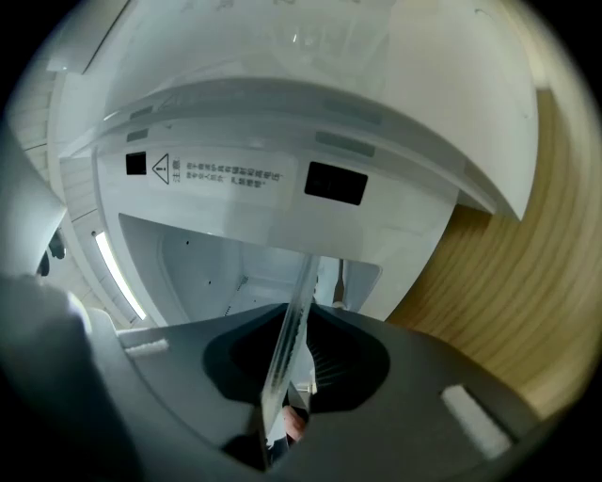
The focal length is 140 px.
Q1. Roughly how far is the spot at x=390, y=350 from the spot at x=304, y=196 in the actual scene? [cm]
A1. Close to 7.6 centimeters.

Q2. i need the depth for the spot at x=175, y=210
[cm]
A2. The camera is 5.5 centimeters from the spot at x=175, y=210.

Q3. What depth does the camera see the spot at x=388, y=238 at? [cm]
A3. Maybe 5.6 centimeters.

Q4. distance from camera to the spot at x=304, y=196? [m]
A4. About 0.051 meters.

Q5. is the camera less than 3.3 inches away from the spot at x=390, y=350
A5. yes

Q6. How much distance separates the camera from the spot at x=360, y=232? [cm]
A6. Estimated at 5.6 centimeters.

